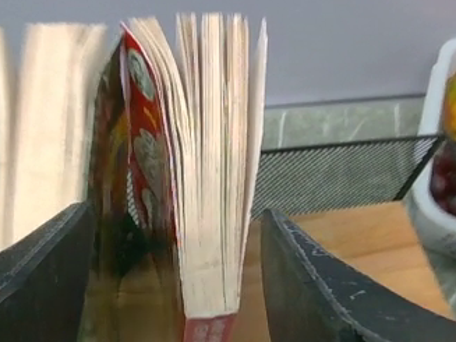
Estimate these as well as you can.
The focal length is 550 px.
1. How far forward is the orange book, measured from the fingertips along where the gripper points?
about 5.6 cm
2. Sideways adjustment for the orange book?
right: 0.4 cm
